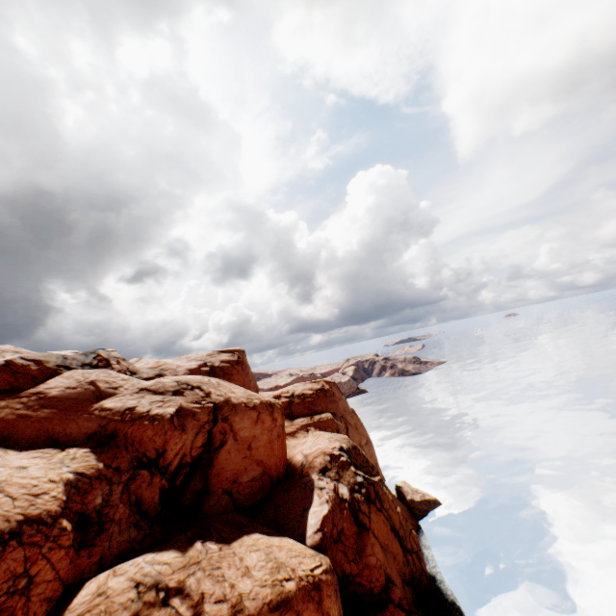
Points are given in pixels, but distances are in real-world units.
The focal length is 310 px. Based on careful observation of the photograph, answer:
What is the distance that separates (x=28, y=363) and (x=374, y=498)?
3254cm

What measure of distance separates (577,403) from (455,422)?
2515 centimetres

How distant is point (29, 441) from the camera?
69.2 feet

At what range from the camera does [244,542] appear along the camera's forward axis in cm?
1969

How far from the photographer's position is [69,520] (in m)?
16.5

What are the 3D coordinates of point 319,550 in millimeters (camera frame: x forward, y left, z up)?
(21906, -787, -17217)

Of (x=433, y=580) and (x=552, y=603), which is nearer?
(x=552, y=603)

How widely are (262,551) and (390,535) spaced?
48.3 ft

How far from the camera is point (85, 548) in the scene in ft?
56.0

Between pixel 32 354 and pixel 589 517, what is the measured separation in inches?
2384

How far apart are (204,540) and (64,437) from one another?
12335 mm

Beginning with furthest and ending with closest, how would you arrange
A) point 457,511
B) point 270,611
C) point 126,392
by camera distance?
point 457,511 > point 126,392 > point 270,611

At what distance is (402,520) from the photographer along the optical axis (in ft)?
105

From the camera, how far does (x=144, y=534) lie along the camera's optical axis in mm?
19625

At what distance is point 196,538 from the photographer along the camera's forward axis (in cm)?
1880

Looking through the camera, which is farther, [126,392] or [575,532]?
[575,532]

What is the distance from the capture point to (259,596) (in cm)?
1628

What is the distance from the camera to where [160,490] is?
875 inches

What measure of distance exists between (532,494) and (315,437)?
31.8m

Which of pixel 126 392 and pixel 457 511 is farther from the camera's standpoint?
pixel 457 511

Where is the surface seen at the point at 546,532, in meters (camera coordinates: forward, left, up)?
(34.69, -26.83, -25.31)

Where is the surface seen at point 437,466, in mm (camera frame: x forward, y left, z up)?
(54812, -23038, -28177)

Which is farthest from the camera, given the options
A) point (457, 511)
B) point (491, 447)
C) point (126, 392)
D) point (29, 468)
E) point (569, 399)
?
point (569, 399)
